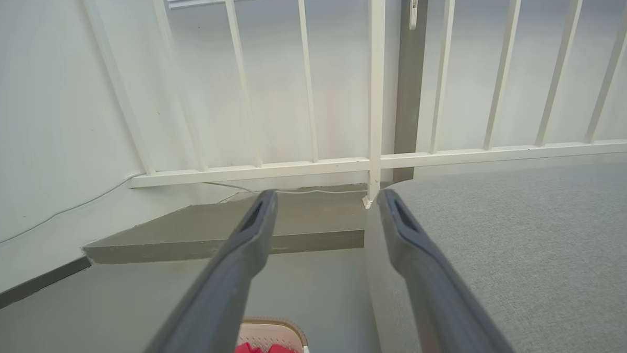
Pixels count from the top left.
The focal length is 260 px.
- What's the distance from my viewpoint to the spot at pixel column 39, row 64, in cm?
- about 65.5 centimetres
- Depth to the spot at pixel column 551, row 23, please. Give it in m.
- about 0.709 metres
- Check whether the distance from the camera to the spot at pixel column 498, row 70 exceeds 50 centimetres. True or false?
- true
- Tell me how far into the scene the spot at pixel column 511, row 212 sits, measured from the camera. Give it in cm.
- about 36.8 centimetres
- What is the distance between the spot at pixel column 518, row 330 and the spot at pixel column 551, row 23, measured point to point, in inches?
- about 36.5 inches
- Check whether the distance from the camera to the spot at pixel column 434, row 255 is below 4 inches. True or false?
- true
